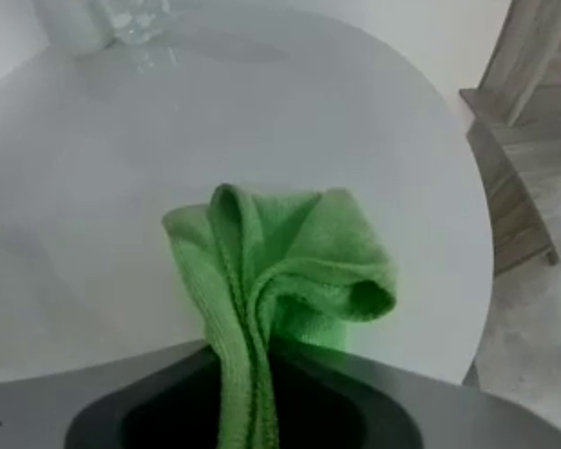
Input: How far away from the viewer does the green cloth at (268, 297) sit? A rough figure will do. Don't use digits.
Output: Ten centimetres.
Input: From where this photo was taken, how far away is the spot at pixel (118, 274)? A rough figure will do. Don't use digits.
Output: Fourteen centimetres.
Input: Based on this photo, what's the distance between the spot at pixel (417, 422) and the tabletop at (134, 189)? A rough figure will do. Don't use digits.
Output: Eighteen centimetres.
Input: Tell me how far into the scene the tabletop at (134, 189) sits, measured from the camera. A rough figure will do. Don't use digits.
Output: Sixteen centimetres.
